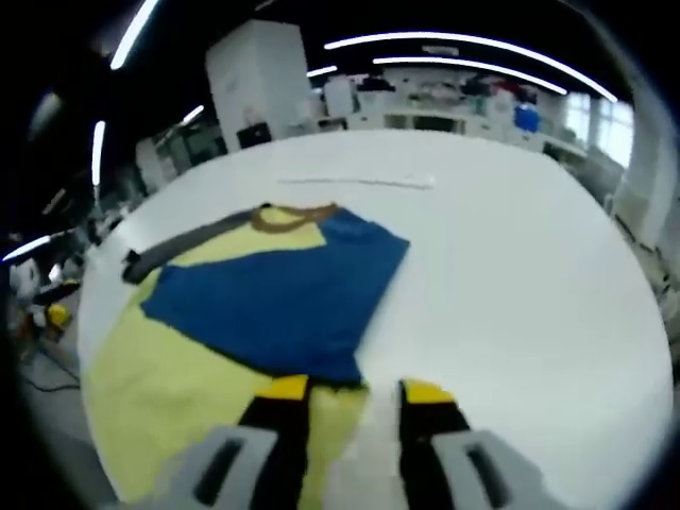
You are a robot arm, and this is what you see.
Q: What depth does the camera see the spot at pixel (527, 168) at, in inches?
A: It's 15.2 in away.
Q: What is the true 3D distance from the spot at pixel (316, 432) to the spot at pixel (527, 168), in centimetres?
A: 66.6 cm or so.
